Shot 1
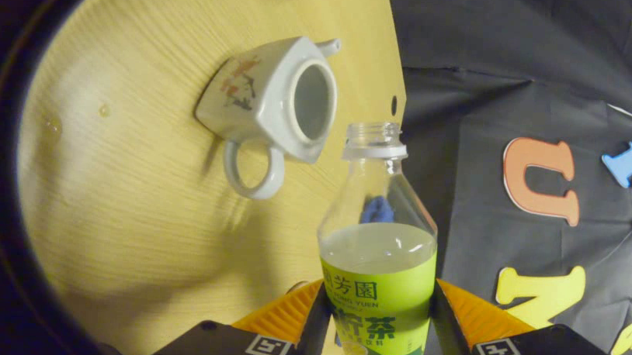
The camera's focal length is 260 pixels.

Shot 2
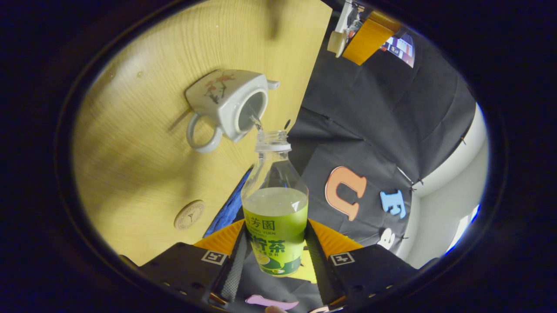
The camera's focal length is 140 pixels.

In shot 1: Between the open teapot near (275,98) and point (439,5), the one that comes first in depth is the open teapot near (275,98).
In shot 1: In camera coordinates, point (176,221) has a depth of 6.0 inches.
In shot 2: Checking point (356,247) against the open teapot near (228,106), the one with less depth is point (356,247).
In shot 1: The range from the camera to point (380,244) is 3.9 inches.
